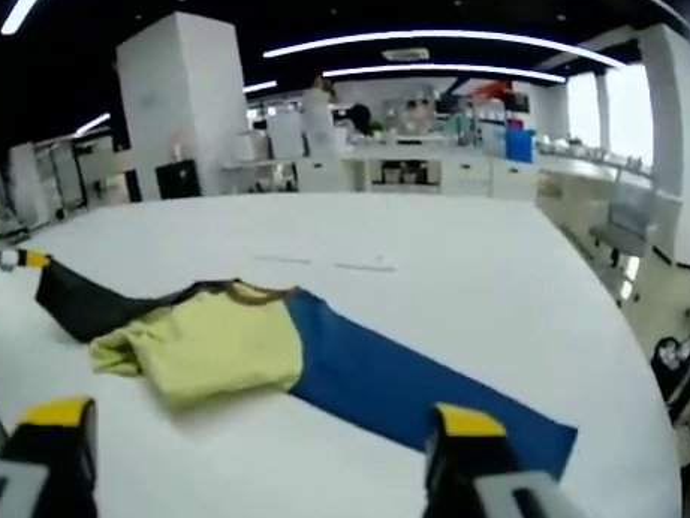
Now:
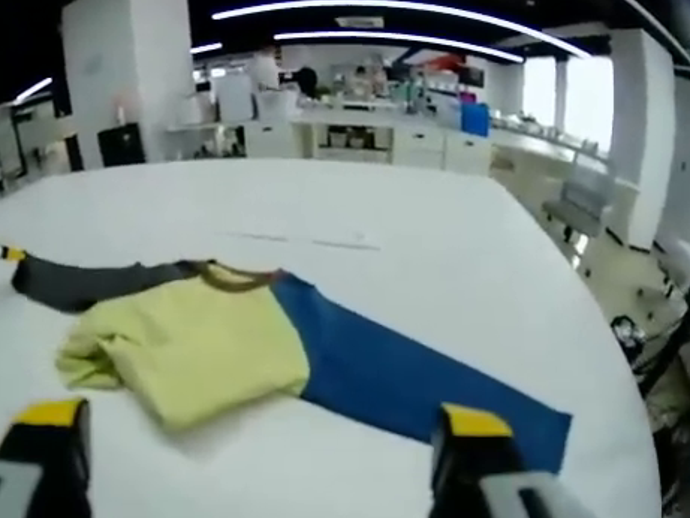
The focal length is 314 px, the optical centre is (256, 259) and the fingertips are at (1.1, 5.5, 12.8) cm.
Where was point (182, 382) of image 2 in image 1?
[186, 371]
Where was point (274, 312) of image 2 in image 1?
[283, 321]
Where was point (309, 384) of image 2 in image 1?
[300, 381]
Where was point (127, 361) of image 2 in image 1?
[146, 352]
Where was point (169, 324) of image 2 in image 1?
[188, 326]
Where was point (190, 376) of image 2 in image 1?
[194, 364]
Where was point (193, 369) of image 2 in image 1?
[198, 359]
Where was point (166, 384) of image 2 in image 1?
[173, 368]
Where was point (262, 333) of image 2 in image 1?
[267, 337]
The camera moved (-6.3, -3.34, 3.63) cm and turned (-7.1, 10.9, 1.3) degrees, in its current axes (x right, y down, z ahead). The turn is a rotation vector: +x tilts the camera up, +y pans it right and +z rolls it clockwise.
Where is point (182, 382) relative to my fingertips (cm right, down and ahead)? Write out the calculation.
Match in image 1: (186, 371)
Lens distortion: small
Without the rotation = (186, 371) rotated by (7.1, -10.9, -1.3) degrees = (126, 336)
Parallax in x = 126 - 182 = -56 px
Pixels from centre = 126 - 256 = -130 px
Depth = (focal length * move right - pixels from centre * move ahead) / parallax = (314 * (-6.3) - (-130) * 3.63) / (-56) = (-1978.2 - (-471.9)) / (-56) = -1506.3 / (-56) = 26.9 cm
Right of the camera ~ -6.9 cm
Down from the camera ~ 11.5 cm
Offset = (right, down, depth) - fingertips = (-6.9, 11.5, 26.9) - (1.1, 5.5, 12.8) = (-8.0, 6.0, 14.1) cm
Is that point where the fingertips would close? no
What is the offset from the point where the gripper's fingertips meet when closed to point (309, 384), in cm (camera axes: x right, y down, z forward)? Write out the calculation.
Match in image 1: (300, 381)
Lens distortion: small
Without the rotation = (300, 381) rotated by (7.1, -10.9, -1.3) degrees = (242, 337)
Parallax in x = 242 - 309 = -67 px
Pixels from centre = 242 - 256 = -14 px
Depth = (focal length * move right - pixels from centre * move ahead) / parallax = (314 * (-6.3) - (-14) * 3.63) / (-67) = (-1978.2 - (-50.82)) / (-67) = -1927.38 / (-67) = 28.8 cm
Right of the camera ~ 5.2 cm
Down from the camera ~ 12.2 cm
Offset = (right, down, depth) - fingertips = (5.2, 12.2, 28.8) - (1.1, 5.5, 12.8) = (4.1, 6.7, 16.0) cm
Is that point where the fingertips would close? no
